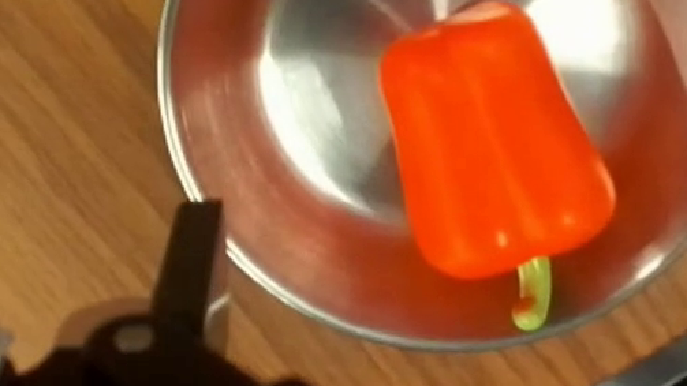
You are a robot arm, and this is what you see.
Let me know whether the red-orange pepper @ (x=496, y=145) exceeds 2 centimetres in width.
yes
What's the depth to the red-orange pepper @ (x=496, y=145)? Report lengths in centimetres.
22.1 centimetres
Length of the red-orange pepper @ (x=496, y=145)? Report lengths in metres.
0.069 metres
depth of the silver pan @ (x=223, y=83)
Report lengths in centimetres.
25.1 centimetres
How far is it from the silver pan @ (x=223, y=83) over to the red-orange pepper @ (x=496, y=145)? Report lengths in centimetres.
7.1 centimetres
